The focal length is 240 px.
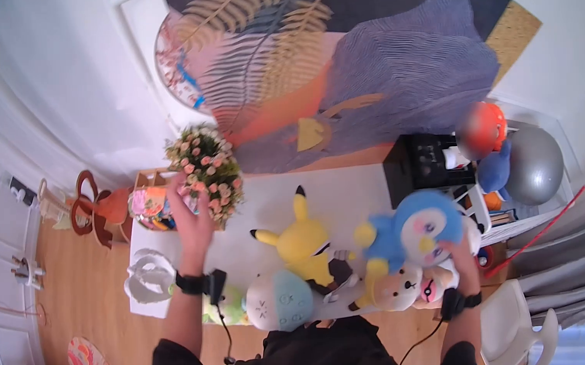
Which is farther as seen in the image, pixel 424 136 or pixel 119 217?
pixel 119 217

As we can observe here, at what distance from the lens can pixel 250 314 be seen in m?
0.64

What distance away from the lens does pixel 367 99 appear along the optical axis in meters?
0.55

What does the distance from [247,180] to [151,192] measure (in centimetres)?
34.2

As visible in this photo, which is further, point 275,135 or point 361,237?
point 275,135

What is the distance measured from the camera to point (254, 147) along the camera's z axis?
2.341ft

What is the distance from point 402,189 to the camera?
2.479 ft

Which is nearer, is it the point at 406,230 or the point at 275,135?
the point at 406,230

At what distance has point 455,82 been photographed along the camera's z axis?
47.6 cm

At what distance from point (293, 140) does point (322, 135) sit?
0.09 m

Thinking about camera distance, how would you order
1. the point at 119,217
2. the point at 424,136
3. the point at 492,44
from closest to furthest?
1. the point at 492,44
2. the point at 424,136
3. the point at 119,217

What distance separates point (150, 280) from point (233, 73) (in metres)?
0.70

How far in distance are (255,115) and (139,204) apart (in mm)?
502

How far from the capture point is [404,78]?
1.558ft

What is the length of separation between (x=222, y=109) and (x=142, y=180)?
49.0cm

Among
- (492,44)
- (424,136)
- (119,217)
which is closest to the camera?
(492,44)

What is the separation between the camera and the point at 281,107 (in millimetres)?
553

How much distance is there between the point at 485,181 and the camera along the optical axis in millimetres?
747

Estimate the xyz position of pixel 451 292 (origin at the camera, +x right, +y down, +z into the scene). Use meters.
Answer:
(0.305, 0.217, 0.349)

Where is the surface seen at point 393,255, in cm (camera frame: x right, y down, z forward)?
(20.4, 15.1, 44.0)

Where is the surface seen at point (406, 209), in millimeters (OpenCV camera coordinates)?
(210, 50, 403)

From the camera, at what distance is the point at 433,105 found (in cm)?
58.1

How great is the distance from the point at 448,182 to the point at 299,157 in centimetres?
54.9
